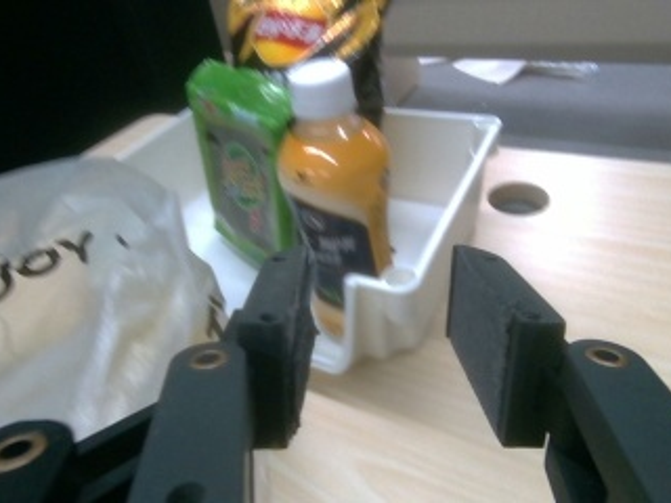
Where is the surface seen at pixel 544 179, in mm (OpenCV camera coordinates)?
(188, -65, 409)

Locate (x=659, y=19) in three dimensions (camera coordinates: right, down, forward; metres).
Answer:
(0.868, -0.621, 1.206)

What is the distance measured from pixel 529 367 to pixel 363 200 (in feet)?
0.545

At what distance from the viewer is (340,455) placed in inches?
9.68

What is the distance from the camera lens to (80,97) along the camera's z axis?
4.211ft

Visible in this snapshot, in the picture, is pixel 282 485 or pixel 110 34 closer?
pixel 282 485

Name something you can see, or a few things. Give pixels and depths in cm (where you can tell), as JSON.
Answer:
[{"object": "orange bottle", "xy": [336, 189], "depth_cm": 22.3}, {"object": "white tray", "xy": [441, 210]}, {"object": "green pouch", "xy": [235, 172], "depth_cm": 34.1}]

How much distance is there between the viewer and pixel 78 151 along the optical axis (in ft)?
4.321

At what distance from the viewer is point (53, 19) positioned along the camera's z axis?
1181mm

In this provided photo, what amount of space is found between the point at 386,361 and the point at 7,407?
9.18 inches

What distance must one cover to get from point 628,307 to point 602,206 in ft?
0.361

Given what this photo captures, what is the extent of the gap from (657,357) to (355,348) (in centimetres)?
17.7

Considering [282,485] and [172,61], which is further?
[172,61]

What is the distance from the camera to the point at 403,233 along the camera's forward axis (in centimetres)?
37.9

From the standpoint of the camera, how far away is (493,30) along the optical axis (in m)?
1.411

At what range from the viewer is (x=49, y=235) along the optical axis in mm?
200

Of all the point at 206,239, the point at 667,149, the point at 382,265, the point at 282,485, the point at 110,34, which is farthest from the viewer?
the point at 667,149

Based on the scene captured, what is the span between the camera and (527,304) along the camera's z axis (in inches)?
2.91
